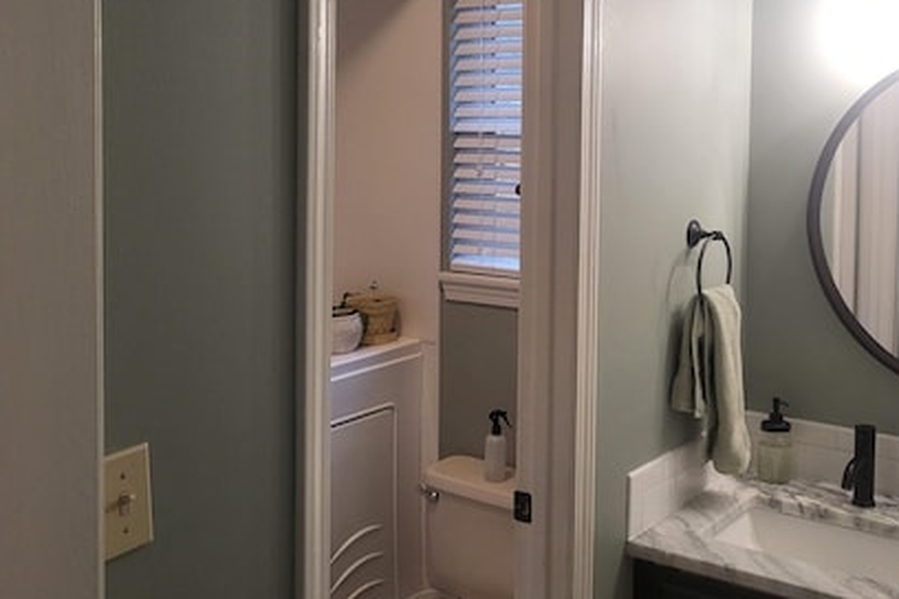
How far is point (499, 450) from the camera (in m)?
2.953
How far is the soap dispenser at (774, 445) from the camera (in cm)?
247.7
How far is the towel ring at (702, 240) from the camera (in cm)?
237.3
